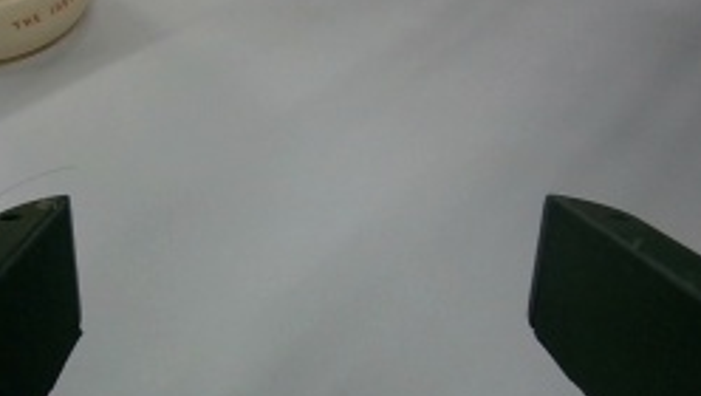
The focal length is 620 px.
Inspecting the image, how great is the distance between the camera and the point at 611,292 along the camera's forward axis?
9.2cm

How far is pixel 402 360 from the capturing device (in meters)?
0.19

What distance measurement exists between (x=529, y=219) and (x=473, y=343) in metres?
0.06

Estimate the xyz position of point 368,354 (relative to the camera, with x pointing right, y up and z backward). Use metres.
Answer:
(0.005, -0.048, -0.192)

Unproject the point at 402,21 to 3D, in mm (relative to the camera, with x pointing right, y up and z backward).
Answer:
(26, 91, -322)

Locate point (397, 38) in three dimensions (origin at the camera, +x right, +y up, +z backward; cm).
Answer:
(2.2, 8.0, -31.1)

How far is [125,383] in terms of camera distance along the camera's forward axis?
170 millimetres

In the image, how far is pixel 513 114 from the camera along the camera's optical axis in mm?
283

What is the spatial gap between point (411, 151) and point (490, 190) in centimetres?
3.4

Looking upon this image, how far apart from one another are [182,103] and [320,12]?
101 mm

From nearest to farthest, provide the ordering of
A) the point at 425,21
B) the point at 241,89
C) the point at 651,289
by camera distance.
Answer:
the point at 651,289 < the point at 241,89 < the point at 425,21

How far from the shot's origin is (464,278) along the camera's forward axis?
0.22 m

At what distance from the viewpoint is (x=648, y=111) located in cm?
29.9

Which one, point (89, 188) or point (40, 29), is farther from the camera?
point (40, 29)

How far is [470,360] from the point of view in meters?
0.20

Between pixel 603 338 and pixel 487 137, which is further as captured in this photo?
pixel 487 137

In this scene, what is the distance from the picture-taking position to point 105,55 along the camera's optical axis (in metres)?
0.27

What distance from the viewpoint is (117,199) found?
0.700ft

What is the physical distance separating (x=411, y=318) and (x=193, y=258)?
0.07 meters

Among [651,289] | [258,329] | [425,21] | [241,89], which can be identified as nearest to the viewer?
[651,289]

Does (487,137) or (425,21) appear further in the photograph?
(425,21)

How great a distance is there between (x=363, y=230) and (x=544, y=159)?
90mm

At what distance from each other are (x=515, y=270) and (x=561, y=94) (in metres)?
0.11
